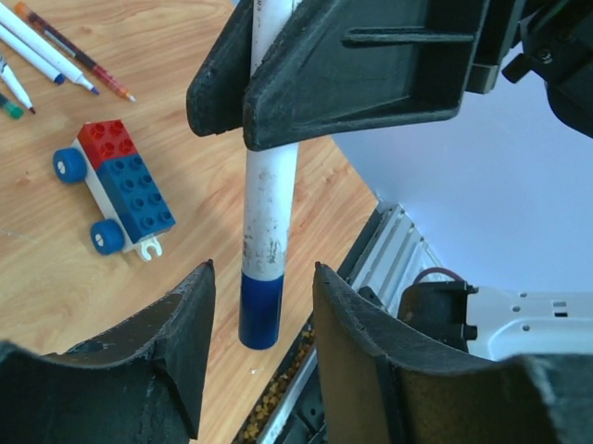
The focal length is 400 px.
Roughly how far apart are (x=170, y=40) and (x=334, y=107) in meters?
0.420

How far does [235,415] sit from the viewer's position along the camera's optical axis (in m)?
0.332

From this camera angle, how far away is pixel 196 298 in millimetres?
104

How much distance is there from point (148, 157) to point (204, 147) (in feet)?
0.234

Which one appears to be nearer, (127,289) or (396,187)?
(127,289)

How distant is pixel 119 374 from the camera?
0.045 meters

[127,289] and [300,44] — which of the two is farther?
[127,289]

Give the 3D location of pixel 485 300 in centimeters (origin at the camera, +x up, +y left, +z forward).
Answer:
(-6.7, -16.0, 35.2)

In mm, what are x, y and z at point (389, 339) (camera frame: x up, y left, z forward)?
(-24, -19, 84)

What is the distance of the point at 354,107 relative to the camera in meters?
0.115

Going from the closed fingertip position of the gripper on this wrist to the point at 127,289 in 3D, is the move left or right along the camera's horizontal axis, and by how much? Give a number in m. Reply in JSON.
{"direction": "left", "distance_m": 0.123}

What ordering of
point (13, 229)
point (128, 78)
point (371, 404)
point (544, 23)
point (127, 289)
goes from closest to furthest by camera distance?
point (371, 404), point (544, 23), point (13, 229), point (127, 289), point (128, 78)

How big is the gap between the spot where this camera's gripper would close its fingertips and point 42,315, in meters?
0.201

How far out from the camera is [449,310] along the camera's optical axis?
358 millimetres

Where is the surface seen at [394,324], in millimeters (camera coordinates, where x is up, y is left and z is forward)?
(-24, -22, 93)

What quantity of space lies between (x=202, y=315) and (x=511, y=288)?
0.683 m

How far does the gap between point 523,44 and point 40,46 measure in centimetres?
35.5

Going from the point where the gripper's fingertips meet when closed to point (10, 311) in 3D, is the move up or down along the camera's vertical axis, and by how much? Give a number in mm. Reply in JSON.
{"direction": "down", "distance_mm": 40}

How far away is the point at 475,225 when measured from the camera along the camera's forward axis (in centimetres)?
64.4

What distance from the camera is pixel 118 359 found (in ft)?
0.205

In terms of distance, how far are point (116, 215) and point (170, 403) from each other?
10.01 inches

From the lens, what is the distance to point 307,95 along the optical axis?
9.9cm

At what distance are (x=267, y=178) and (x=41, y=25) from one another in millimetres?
349

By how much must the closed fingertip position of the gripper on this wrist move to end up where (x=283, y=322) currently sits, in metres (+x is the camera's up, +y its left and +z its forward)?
(-0.084, 0.001, 0.260)

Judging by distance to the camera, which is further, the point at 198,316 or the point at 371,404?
the point at 198,316

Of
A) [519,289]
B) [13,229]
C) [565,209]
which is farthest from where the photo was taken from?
[519,289]

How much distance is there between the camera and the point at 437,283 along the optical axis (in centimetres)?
38.4
